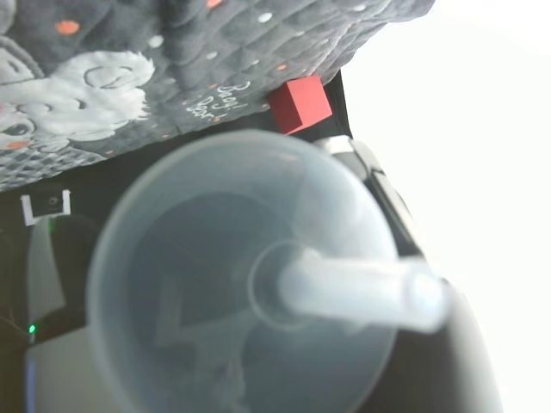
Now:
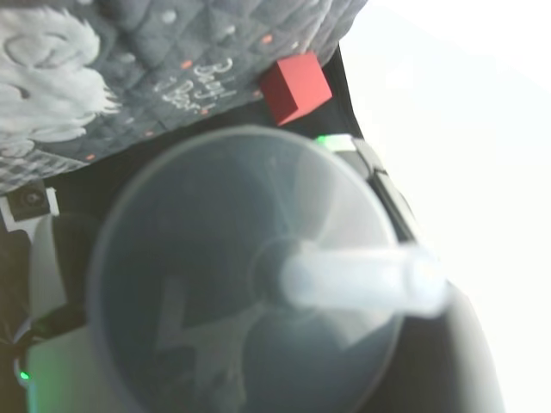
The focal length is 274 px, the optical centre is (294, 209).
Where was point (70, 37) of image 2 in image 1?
[135, 68]
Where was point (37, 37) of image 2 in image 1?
[112, 69]
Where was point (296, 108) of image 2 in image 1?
[300, 122]
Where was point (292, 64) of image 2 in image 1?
[298, 84]
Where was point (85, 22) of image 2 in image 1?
[150, 59]
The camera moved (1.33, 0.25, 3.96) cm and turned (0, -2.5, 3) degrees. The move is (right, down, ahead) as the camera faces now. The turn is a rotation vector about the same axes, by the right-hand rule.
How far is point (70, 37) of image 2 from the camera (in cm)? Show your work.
Same point in image 1: (135, 68)
Lens distortion: too large to triangulate
Depth by eye: about 12.0 cm
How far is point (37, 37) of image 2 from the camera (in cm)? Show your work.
Same point in image 1: (112, 69)
Lens distortion: too large to triangulate
Depth by eye: about 11.1 cm
